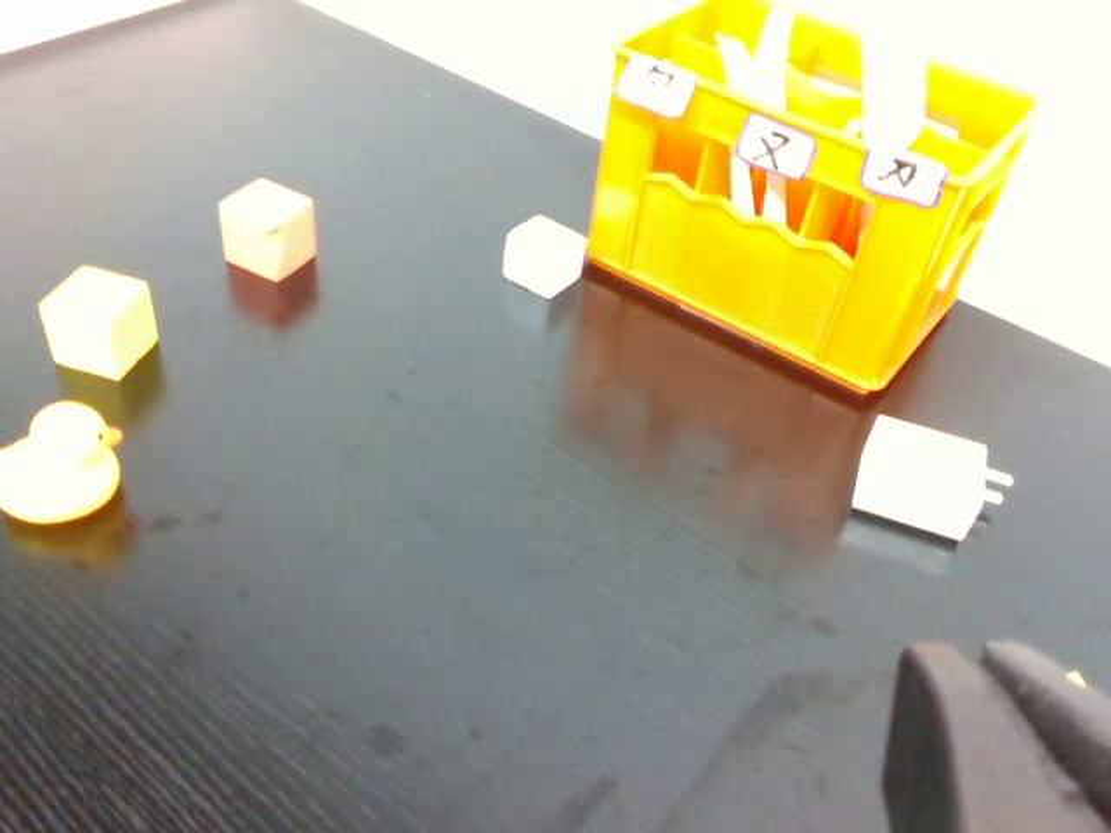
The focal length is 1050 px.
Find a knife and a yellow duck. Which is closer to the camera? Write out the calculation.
Knife: pixel (894, 70), depth ≈ 50.8 cm
Yellow duck: pixel (59, 464), depth ≈ 42.9 cm
Comparison: 42.9 < 50.8
Answer: yellow duck
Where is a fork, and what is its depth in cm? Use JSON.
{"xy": [759, 52], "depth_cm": 55.9}
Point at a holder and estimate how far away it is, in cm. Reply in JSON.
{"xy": [764, 261], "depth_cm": 56.0}
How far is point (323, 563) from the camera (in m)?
0.44
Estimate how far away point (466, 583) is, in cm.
44.6
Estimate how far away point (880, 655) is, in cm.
44.9
